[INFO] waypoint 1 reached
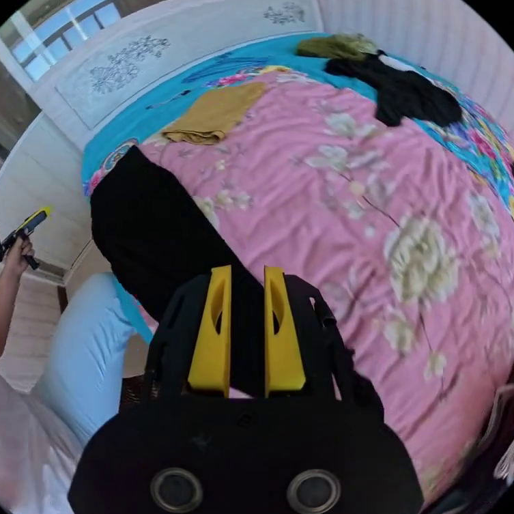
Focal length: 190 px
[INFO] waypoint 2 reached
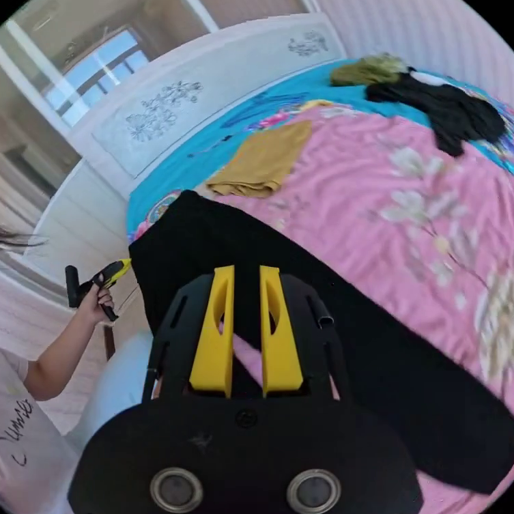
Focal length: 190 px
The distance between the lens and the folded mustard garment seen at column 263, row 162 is 501mm.
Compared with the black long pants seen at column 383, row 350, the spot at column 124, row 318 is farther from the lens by 1216mm.
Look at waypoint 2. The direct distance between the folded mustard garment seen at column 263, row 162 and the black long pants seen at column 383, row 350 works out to 507mm.
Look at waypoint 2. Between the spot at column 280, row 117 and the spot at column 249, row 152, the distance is 307mm.
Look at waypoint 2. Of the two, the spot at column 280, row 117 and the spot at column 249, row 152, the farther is the spot at column 280, row 117.
